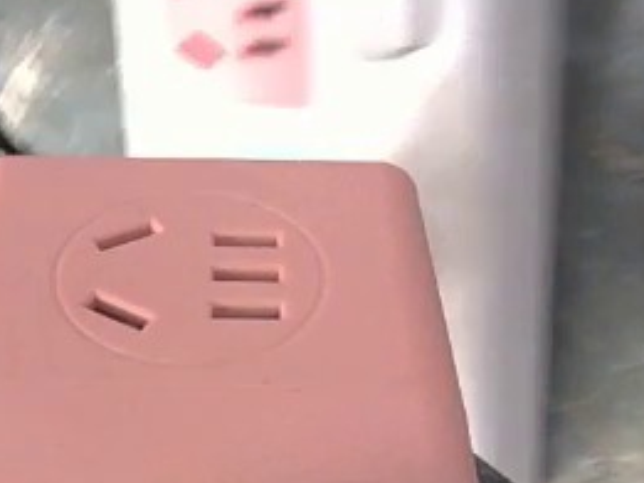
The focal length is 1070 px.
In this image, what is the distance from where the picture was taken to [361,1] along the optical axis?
18.1cm

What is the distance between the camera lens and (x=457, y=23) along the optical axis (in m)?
0.173

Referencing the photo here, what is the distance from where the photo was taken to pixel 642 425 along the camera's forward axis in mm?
205

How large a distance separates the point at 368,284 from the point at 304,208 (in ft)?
0.050

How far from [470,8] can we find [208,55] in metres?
0.052

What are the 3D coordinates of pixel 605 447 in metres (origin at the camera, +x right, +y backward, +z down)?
(0.054, -0.210, 0.040)

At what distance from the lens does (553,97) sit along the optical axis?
0.654 ft

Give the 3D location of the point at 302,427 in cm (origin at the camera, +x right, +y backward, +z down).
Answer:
(-0.2, -10.4, 1.8)

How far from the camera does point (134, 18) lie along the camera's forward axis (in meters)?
0.207

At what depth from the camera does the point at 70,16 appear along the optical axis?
0.839 ft

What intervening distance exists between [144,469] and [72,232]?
0.037 meters

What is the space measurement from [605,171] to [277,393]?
0.109m

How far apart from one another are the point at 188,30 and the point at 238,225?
83 mm

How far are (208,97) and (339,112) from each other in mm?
28

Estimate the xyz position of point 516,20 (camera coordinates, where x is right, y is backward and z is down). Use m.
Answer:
(0.030, -0.178, -0.035)

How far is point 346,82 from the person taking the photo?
0.186m

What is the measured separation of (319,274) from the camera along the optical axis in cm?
12.2

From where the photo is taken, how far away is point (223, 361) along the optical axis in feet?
0.361
